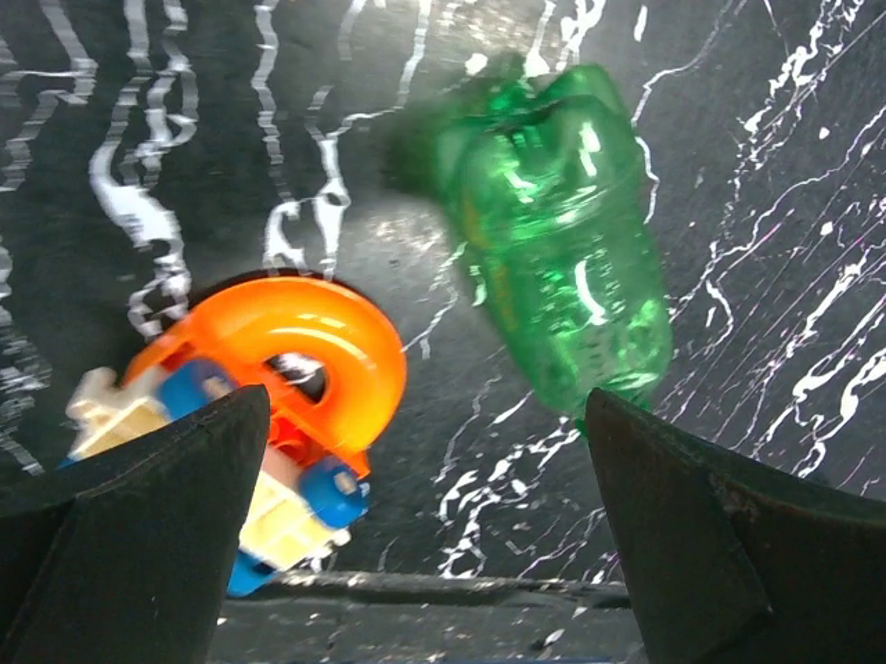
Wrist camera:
How far forward is the green bottle, measured from the fingertips along where the gripper points (metres)? Round it. Tell me briefly.
Looks like 0.05 m.

What direction, left or right, puts the gripper in line with the green bottle? Answer in a sentence.
I'm going with right.

